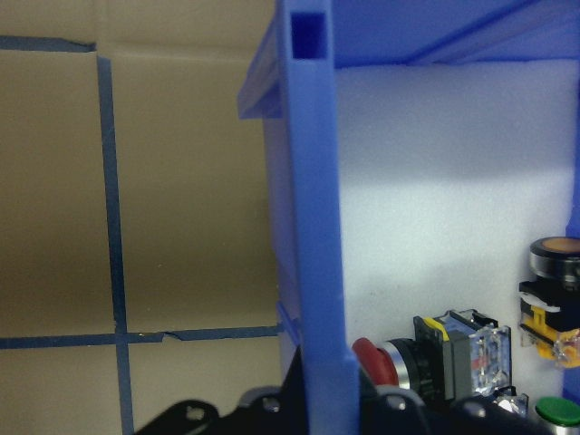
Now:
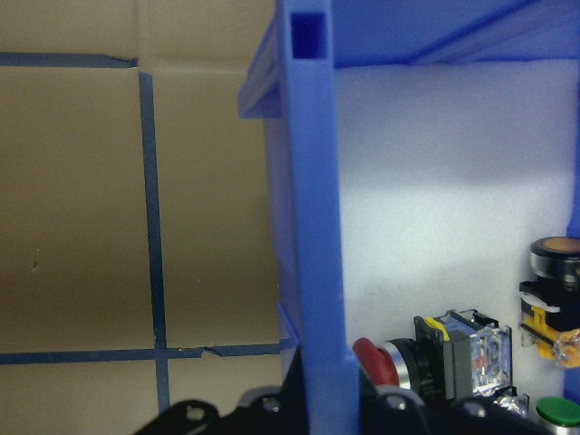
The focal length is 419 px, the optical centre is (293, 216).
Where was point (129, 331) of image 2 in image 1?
[88, 316]
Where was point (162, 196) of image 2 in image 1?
[121, 182]
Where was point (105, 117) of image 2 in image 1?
[62, 101]
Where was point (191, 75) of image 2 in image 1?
[150, 61]
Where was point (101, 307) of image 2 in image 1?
[60, 293]
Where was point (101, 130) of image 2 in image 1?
[59, 115]
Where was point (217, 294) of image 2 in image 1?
[178, 279]
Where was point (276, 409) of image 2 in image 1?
on the gripper
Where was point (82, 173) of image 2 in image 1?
[39, 158]
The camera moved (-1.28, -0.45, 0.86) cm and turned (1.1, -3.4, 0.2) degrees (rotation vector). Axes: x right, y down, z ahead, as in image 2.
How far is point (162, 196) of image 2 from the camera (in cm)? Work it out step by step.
In image 1: (121, 182)
Lens distortion: small
Corrected for the turn = (121, 182) rotated by (-1.1, 3.4, -0.2) degrees = (150, 191)
Disparity in x = 150 - 162 = -12 px
Pixels from centre = 150 - 293 = -143 px
Depth = (focal length * move right - pixels from centre * move ahead) / disparity = (419 * (-1.28) - (-143) * 0.86) / (-12) = (-536.32 - (-122.98)) / (-12) = -413.34 / (-12) = 34.4 cm
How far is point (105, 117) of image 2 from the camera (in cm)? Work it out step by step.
In image 1: (62, 101)
Lens distortion: small
Corrected for the turn = (62, 101) rotated by (-1.1, 3.4, -0.2) degrees = (94, 114)
Disparity in x = 94 - 105 = -11 px
Pixels from centre = 94 - 293 = -199 px
Depth = (focal length * move right - pixels from centre * move ahead) / disparity = (419 * (-1.28) - (-199) * 0.86) / (-11) = (-536.32 - (-171.14)) / (-11) = -365.18 / (-11) = 33.2 cm
